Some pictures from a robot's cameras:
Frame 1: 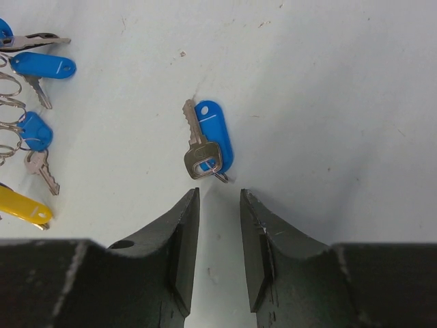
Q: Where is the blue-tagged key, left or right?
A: left
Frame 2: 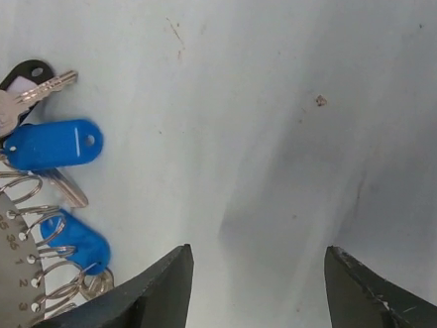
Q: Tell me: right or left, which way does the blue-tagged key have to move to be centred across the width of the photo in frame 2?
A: right
